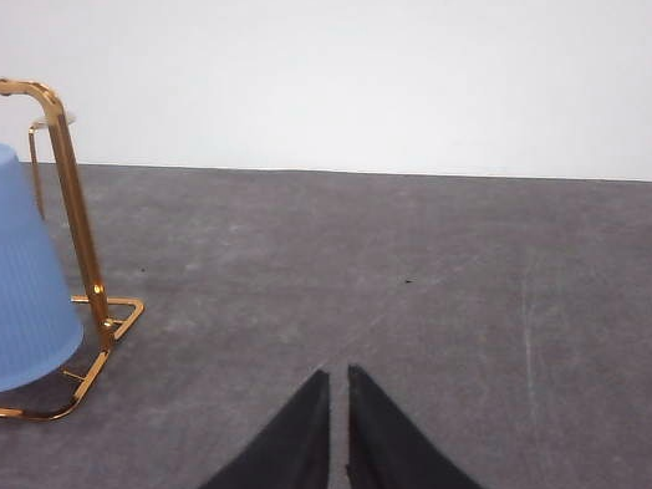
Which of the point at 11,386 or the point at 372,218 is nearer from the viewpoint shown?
the point at 11,386

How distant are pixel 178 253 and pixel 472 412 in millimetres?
302

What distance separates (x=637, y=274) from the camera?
1.554 feet

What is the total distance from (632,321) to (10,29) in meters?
0.737

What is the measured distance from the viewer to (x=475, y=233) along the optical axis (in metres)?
0.551

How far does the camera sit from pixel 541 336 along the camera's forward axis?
39.1cm

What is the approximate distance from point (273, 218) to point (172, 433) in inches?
12.14

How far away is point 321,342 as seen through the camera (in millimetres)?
385

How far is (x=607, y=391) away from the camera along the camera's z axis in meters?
0.337

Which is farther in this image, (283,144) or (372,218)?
(283,144)

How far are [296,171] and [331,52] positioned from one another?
0.494 feet

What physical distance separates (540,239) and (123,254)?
389 millimetres

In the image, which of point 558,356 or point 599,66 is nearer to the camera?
point 558,356

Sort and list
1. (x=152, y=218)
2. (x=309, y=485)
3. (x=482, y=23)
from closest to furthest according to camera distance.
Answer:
(x=309, y=485)
(x=152, y=218)
(x=482, y=23)

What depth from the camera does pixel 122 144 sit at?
74.3 cm

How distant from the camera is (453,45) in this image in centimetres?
65.4

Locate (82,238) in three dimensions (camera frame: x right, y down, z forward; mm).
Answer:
(-143, -4, 336)

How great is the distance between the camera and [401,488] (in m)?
0.077

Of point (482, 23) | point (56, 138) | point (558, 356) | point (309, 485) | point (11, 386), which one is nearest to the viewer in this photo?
point (309, 485)

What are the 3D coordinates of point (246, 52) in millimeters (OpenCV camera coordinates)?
(-94, -229, 679)

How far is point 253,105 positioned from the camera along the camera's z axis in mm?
705

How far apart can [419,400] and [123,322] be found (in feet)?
0.703

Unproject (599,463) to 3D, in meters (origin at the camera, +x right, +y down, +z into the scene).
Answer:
(0.141, 0.113, 0.287)
